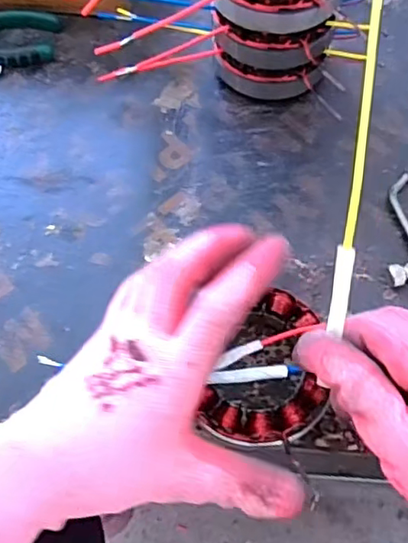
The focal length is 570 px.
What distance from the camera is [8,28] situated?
45.9cm

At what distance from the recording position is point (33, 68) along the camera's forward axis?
1.445 feet

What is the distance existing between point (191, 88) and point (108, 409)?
0.875 feet

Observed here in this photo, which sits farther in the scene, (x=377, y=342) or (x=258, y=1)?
(x=258, y=1)

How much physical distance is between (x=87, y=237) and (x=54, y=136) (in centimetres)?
9.1

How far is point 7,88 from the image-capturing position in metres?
0.436

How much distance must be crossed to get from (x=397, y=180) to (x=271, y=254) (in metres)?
0.163

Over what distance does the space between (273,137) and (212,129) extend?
4.5 cm

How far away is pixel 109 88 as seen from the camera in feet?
1.430

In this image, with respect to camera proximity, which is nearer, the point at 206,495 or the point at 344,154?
the point at 206,495

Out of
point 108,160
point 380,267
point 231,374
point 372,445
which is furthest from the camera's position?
point 108,160

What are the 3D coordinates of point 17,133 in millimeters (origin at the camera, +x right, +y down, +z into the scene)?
(-140, -105, 419)

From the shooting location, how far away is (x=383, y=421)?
0.242 meters

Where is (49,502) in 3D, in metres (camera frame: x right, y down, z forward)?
(-0.066, 0.097, 0.254)

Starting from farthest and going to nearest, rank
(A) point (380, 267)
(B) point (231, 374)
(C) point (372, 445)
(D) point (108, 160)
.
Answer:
(D) point (108, 160) → (A) point (380, 267) → (B) point (231, 374) → (C) point (372, 445)

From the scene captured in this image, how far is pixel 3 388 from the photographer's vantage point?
13.66 inches

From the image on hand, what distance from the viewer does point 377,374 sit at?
24.8 centimetres

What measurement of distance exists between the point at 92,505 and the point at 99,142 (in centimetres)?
25.3

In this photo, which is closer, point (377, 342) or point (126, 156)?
point (377, 342)

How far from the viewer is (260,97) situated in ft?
1.389

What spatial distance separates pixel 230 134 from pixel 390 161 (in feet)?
0.375

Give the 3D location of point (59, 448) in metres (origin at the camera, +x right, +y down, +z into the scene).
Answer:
(-0.063, 0.075, 0.256)

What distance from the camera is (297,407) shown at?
0.310 m
